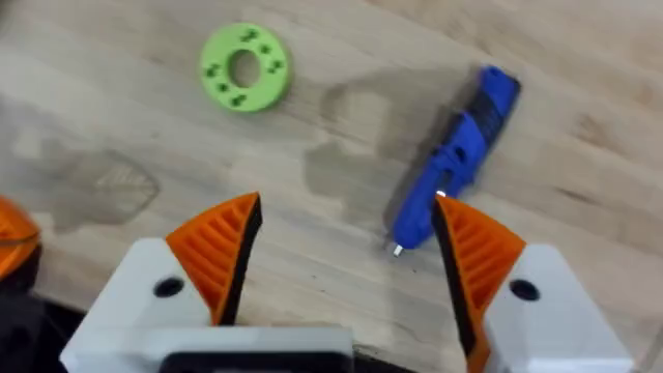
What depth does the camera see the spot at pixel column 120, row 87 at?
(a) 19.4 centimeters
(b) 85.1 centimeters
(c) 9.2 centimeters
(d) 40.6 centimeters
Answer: d
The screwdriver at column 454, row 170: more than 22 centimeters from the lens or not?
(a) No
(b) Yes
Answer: b
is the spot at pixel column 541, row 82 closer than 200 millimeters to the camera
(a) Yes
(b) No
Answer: b
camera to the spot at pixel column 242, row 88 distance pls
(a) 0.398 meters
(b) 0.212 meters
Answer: a
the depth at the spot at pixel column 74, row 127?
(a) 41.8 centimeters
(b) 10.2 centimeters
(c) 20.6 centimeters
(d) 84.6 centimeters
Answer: a
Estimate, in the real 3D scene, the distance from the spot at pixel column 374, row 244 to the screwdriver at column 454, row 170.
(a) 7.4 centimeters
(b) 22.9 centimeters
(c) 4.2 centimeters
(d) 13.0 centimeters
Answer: d
